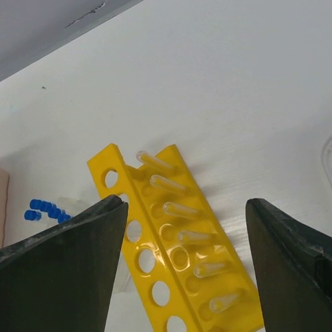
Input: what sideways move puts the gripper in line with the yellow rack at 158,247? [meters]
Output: It comes to 0.026 meters left.
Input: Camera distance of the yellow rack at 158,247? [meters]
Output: Around 0.275 meters.
